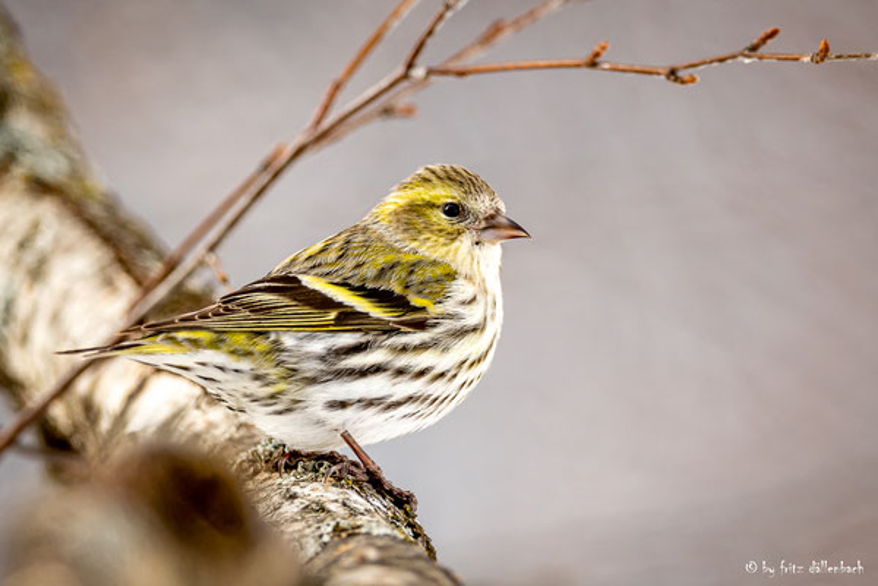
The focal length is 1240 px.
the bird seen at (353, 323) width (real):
49mm
